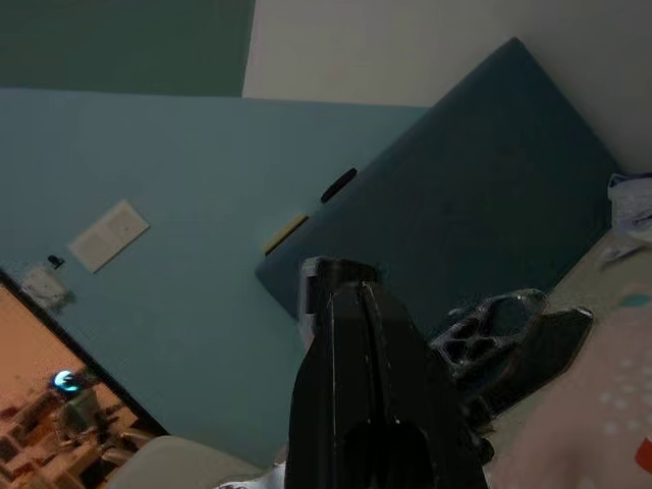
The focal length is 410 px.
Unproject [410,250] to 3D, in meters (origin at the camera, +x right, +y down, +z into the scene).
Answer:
(0.186, 0.013, 0.887)

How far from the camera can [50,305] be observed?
95.8 centimetres

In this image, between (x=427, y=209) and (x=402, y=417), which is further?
(x=427, y=209)

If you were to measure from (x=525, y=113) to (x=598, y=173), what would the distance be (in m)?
0.218

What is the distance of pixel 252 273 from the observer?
0.998 meters

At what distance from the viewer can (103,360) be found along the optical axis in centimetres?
96.6

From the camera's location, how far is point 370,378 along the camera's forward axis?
0.239ft

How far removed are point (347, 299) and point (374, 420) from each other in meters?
0.030

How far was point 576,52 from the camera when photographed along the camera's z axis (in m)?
0.889

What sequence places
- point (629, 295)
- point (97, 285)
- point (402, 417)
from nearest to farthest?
point (402, 417)
point (629, 295)
point (97, 285)

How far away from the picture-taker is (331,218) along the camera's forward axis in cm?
88.8

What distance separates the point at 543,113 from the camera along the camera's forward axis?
36.53 inches

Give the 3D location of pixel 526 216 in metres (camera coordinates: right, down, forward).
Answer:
(0.447, -0.061, 0.909)

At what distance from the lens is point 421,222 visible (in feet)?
2.923

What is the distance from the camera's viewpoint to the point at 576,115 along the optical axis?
0.936m

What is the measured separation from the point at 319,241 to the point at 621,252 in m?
0.643

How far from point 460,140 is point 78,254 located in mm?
905

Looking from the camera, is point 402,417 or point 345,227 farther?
point 345,227

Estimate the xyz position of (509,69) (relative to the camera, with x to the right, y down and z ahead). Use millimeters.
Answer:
(418, -391, 920)

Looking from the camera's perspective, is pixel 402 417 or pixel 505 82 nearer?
pixel 402 417

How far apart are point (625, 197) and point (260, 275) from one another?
824mm

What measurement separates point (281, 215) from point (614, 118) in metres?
0.790

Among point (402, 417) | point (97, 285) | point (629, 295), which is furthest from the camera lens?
point (97, 285)
